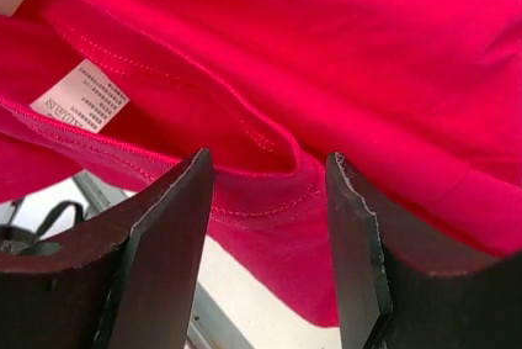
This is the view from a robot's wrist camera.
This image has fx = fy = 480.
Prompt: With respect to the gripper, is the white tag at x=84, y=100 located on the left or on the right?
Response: Left

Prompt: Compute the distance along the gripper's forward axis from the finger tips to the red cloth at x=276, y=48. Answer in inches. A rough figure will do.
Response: 2 in

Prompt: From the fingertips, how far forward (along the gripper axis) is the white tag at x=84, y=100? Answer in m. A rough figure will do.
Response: 0.03 m

